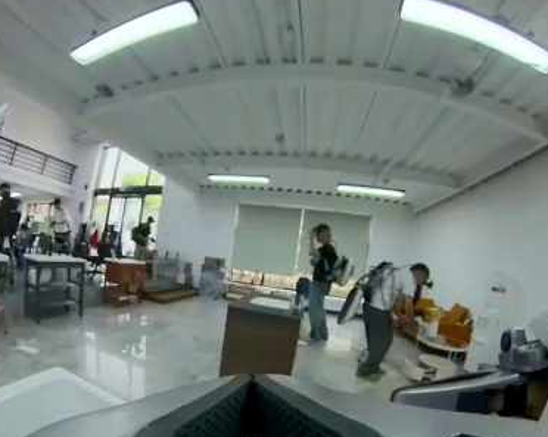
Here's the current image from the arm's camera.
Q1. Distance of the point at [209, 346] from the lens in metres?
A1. 2.14

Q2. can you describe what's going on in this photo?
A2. it's a big white room with a shiny floor, and several people are standing around in it. a couple of them near the middle are wearing packs on their backs, and there are tables, a brown box-shaped stand and some orange seating around the room. there's a railing up high on the left.

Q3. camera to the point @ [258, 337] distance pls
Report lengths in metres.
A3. 1.20

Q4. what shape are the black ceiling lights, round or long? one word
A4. white

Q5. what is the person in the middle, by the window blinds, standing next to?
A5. they're standing next to a brown box-shaped stand with a pale top.

